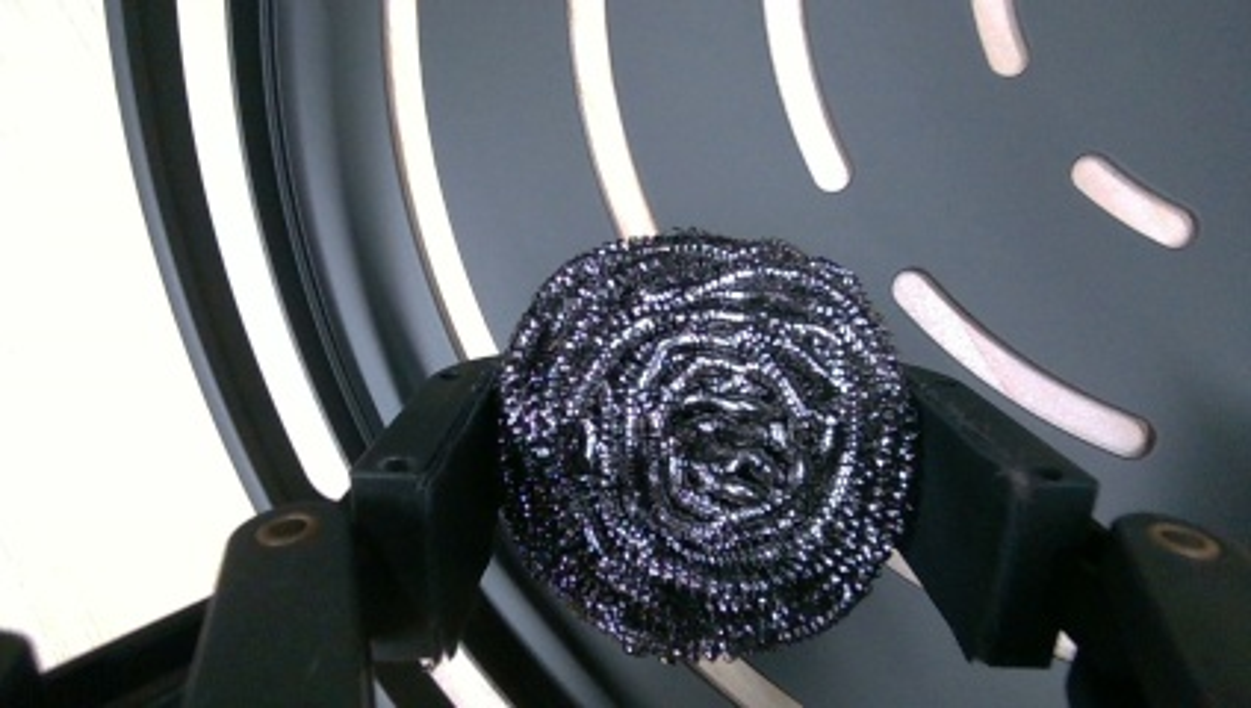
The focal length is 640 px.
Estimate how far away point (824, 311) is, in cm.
8.0
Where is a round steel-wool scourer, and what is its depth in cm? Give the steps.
Position in the image: (709, 426)
Opposite edges: (701, 233), (717, 654)
Size in the image = √((717 - 701)² + (654 - 233)²) = 421 px
Real size ≈ 5.3 cm
Distance from the camera = focal length × real size / size in the image = 640 × 5.3 / 421 = 8.1 cm
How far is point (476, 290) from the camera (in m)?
0.136
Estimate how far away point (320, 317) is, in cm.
13.6
